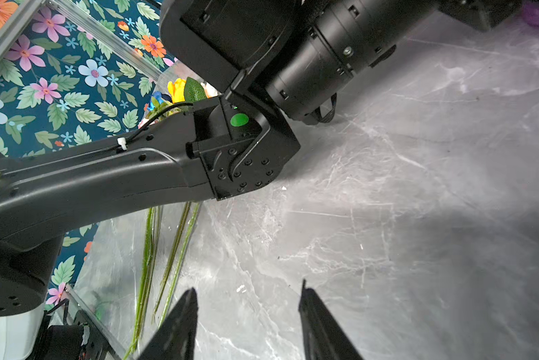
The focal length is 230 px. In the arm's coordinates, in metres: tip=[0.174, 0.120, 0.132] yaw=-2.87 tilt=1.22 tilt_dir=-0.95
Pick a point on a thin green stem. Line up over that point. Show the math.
Thin green stem: at (191, 223)
Going straight down, the gripper lands at: (358, 319)
Error right in the picture ≈ -0.219 m
Error up in the picture ≈ 0.132 m
Picture right, in the arm's axes = (cos(yaw), sin(yaw)) = (cos(-2.87), sin(-2.87)) = (-0.963, -0.268)
Picture up, in the arm's axes = (-sin(yaw), cos(yaw)) = (0.268, -0.963)
Move = error right · picture right + error up · picture up = -0.219 · (-0.963, -0.268) + 0.132 · (0.268, -0.963) = (0.246, -0.068) m
Goal = tip + move = (0.174, 0.120) + (0.246, -0.068) = (0.420, 0.052) m
Distance to move = √(0.246² + (-0.068)²) = 0.255 m
Lined up to begin with (within 0.02 m)? 0.255 ≥ 0.02, so no
